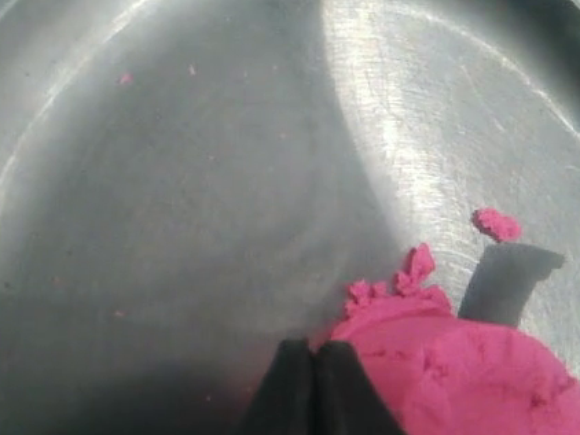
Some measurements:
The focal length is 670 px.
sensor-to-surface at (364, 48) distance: 18 centimeters
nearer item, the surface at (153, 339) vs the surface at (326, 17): The surface at (153, 339)
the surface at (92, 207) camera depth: 13 centimeters
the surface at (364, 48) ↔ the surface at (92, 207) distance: 9 centimeters
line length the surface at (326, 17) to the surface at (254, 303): 8 centimeters
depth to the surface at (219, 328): 14 centimeters
